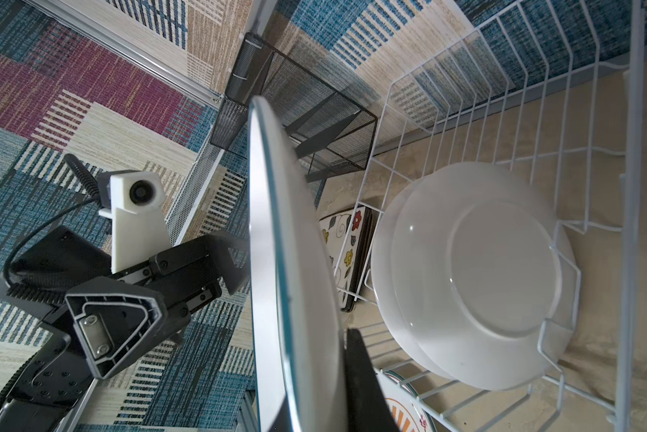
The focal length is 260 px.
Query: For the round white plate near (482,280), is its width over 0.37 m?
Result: Nope.
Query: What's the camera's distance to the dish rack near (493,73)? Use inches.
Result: 16 in.
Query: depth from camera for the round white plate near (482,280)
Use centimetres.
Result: 22 cm.
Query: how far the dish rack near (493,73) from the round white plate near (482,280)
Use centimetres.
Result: 34 cm.
